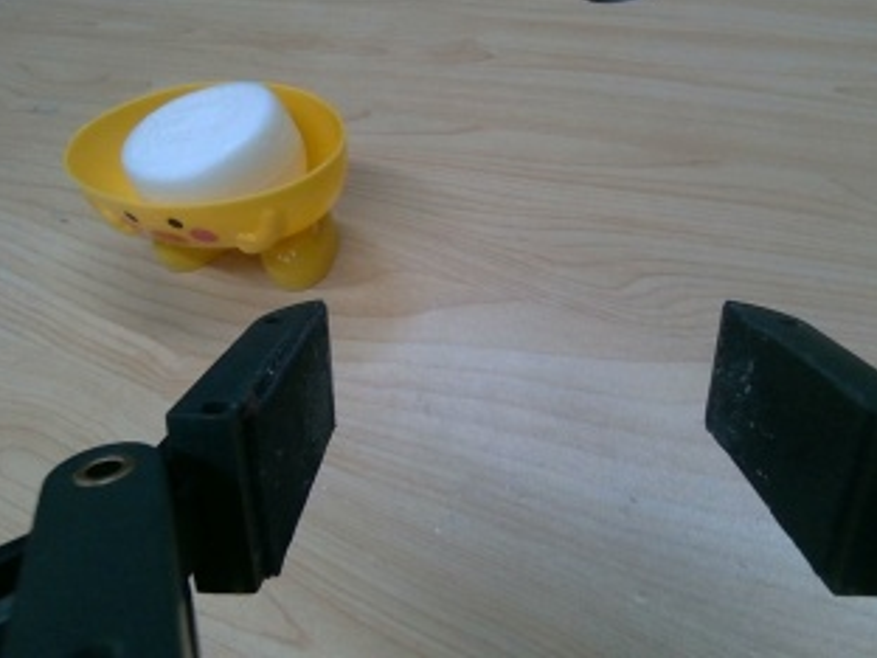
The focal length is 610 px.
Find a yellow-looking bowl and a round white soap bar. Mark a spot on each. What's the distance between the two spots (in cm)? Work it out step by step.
Yellow-looking bowl: pixel (271, 223), depth ≈ 22.0 cm
Round white soap bar: pixel (212, 147), depth ≈ 21.9 cm
Difference in the image plane ≈ 3.4 cm
Depth difference = 22.0 - 21.9 = 0.1 cm
Total distance = √(difference in the image plane² + depth difference²) = √(3.4² + 0.1²) = 3.4 cm
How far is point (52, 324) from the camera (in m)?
0.270
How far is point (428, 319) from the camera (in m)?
0.237
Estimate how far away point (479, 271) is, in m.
0.248
